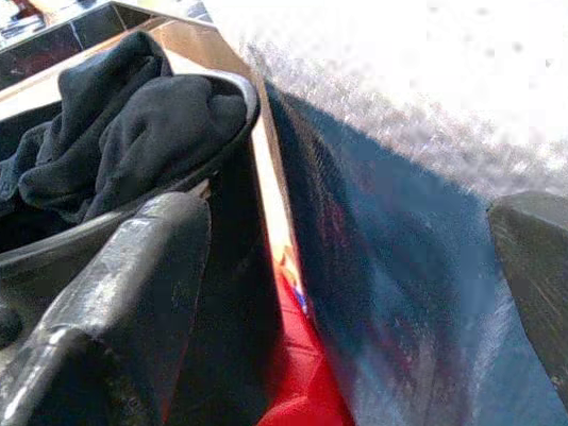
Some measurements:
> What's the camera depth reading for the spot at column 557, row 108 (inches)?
4.0in
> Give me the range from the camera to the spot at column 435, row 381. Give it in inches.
9.7in
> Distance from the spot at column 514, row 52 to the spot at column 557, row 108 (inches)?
0.7in
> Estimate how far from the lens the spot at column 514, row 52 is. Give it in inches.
4.0in
